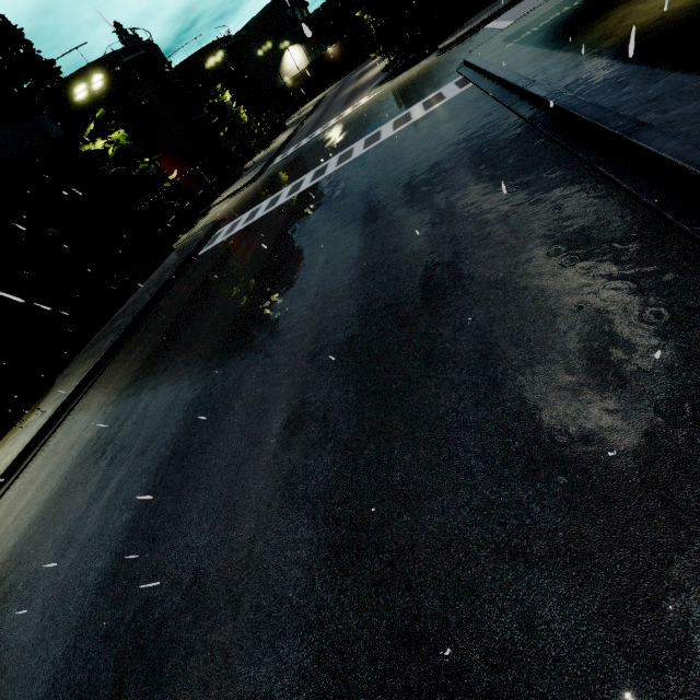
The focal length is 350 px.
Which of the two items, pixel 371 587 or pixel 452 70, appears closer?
pixel 371 587

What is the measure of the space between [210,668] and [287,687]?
3.00ft

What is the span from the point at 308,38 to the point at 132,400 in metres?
84.0

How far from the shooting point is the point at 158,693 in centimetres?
330

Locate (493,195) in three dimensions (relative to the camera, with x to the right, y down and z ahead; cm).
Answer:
(264, -284, 643)

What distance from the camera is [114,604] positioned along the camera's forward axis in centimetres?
439

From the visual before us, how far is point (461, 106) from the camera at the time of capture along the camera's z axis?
11.6m

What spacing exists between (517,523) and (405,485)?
1046 millimetres

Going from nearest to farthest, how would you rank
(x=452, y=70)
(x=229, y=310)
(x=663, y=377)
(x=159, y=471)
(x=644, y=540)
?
(x=644, y=540) < (x=663, y=377) < (x=159, y=471) < (x=229, y=310) < (x=452, y=70)

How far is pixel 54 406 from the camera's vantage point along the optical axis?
37.8 ft

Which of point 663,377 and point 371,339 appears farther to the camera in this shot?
point 371,339

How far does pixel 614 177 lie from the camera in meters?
4.86

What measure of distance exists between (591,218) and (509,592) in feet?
15.1

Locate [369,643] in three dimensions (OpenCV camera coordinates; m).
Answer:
(0.15, 2.27, 2.70)

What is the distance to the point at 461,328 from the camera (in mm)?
4516

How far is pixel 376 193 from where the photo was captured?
10031mm

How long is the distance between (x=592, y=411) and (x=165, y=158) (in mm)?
37520

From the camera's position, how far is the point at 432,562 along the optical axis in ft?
9.36

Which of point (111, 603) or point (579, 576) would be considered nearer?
point (579, 576)

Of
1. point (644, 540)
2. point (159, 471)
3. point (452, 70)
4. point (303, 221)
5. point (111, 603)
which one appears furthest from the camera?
point (452, 70)

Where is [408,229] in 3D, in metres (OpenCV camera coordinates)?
(1.23, -2.53, 7.33)

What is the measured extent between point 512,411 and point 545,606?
1552 mm

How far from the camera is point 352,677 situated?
2609mm
